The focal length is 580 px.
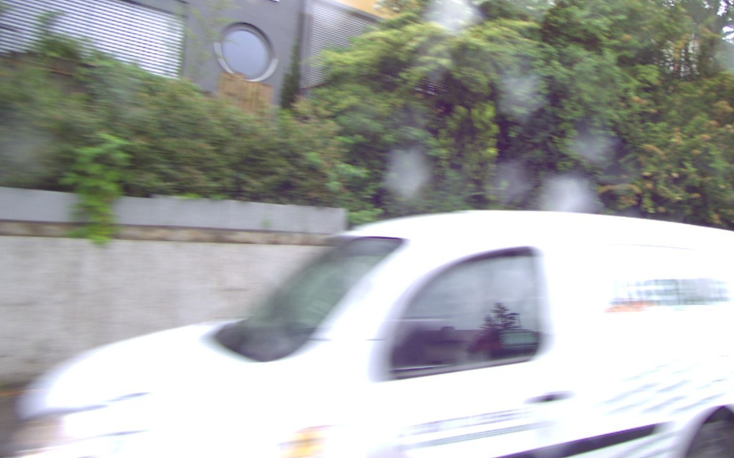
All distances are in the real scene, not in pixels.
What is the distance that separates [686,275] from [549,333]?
36.7 inches

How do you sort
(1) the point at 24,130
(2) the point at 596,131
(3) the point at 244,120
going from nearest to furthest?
(1) the point at 24,130, (3) the point at 244,120, (2) the point at 596,131

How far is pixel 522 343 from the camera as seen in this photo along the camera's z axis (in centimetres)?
248

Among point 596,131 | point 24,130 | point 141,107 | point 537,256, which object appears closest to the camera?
point 537,256

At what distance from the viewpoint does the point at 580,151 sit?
9.92 meters

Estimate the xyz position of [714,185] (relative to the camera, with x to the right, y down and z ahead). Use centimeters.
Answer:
(589, -72, 929)

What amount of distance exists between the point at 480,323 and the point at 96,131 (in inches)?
219

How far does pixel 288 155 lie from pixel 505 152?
134 inches

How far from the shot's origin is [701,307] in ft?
10.6

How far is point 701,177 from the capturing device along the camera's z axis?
29.4 ft

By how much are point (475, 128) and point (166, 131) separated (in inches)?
166

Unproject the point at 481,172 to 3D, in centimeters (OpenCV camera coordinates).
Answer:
(161, -75, 804)

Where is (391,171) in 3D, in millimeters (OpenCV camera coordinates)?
(376, -817, 8672)

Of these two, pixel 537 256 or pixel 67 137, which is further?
pixel 67 137

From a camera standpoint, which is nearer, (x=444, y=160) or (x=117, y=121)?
(x=117, y=121)

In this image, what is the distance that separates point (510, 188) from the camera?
1084 centimetres

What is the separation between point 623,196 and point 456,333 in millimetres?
7531

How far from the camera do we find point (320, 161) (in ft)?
25.6

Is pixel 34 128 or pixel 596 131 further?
pixel 596 131

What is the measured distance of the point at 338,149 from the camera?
8522mm

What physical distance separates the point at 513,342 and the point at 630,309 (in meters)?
0.94

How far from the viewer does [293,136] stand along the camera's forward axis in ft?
25.7

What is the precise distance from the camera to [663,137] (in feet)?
30.3
